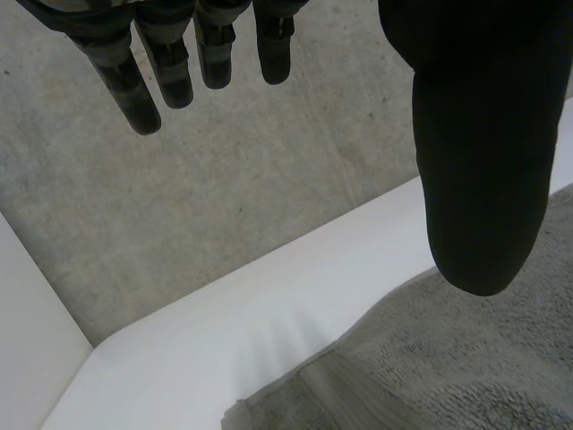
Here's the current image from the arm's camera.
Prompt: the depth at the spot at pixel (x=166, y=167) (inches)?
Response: About 24.8 in

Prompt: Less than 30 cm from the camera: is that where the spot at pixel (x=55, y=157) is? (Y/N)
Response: N

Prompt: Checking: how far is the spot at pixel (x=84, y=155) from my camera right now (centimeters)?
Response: About 60.4 cm

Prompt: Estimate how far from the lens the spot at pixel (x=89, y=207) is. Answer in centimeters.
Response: About 61.7 cm

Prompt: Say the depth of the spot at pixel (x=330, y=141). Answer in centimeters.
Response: About 67.9 cm

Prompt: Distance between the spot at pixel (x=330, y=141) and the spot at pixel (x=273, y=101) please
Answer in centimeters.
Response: About 13.2 cm

